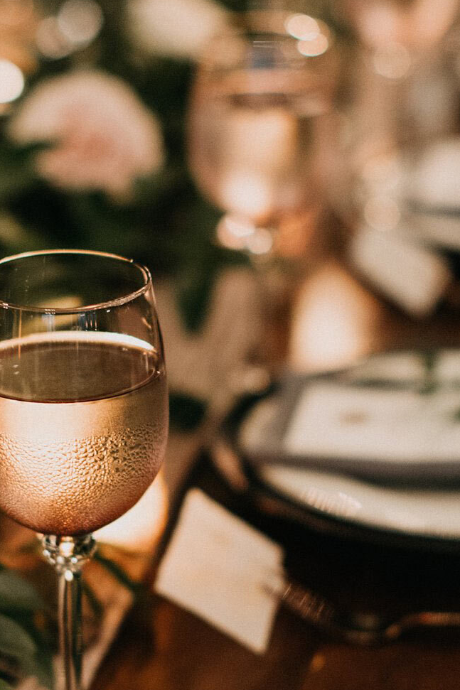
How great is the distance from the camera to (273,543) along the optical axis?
100cm

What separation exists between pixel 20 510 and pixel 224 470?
34 centimetres

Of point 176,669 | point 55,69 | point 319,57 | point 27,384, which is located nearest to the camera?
point 27,384

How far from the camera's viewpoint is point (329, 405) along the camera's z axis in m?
1.09

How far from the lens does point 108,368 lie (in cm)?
71

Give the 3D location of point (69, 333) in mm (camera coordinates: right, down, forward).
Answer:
(-71, -5, 706)

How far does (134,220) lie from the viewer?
148cm

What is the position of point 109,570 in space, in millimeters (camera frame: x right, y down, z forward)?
(-71, 133, 933)

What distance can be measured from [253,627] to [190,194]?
782 mm

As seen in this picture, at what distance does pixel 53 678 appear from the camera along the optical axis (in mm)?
806

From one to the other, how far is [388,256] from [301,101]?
0.31 metres

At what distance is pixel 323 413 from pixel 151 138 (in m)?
0.47

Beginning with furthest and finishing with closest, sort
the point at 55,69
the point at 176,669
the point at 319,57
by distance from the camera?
the point at 55,69, the point at 319,57, the point at 176,669

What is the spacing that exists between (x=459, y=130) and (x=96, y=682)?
4.12 ft

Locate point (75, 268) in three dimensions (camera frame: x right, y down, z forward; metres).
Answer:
(-0.07, -0.04, 0.76)

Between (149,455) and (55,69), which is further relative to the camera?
(55,69)

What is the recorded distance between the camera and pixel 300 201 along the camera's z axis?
4.26 ft

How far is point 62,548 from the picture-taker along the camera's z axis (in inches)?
28.8

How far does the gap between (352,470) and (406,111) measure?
3.54 ft

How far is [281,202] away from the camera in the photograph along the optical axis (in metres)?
1.29

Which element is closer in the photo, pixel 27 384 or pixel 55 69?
pixel 27 384

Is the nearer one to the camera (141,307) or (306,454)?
(141,307)

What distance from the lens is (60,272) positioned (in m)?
0.75
